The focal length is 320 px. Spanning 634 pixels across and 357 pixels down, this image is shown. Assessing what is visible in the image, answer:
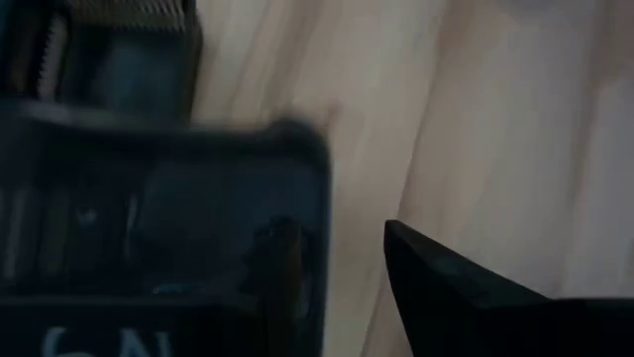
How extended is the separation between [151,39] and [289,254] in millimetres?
284

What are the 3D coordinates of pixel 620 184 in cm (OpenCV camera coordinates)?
(24.2, 0.3, 25.5)

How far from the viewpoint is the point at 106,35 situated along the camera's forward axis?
0.283 m

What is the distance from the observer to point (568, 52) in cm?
27.1

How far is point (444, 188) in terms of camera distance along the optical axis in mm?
259

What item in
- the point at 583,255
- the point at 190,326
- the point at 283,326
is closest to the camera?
the point at 190,326

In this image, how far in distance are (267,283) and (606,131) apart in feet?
1.056

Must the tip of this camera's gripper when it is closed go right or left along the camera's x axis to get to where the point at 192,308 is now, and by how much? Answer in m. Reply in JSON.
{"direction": "left", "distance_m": 0.024}

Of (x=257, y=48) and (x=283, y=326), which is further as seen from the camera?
(x=257, y=48)

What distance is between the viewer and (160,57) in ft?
0.912

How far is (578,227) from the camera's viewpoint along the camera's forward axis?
9.93 inches

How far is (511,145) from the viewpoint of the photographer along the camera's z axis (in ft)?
0.860

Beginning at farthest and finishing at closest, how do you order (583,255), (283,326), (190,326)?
1. (583,255)
2. (283,326)
3. (190,326)

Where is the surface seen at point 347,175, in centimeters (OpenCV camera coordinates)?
(2.3, -0.5, 26.3)

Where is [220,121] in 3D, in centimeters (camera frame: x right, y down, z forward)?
(-8.4, -5.1, 27.3)

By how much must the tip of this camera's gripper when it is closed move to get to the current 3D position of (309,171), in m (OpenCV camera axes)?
(-0.018, -0.028, 0.154)

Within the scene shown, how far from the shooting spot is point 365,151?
0.870 ft

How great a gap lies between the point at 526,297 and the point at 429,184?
207 mm

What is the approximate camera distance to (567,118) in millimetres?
263

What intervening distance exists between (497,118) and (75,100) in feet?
1.178

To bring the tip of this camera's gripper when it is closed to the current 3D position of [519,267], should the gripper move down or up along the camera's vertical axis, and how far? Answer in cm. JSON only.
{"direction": "down", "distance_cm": 4.8}

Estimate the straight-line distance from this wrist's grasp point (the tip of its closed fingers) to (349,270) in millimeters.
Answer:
154

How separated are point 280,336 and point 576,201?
28.2 cm

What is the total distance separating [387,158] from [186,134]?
169 mm

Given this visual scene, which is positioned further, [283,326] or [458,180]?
[458,180]

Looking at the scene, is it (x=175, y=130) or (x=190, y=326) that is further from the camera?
(x=175, y=130)

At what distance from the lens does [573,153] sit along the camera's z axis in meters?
0.260
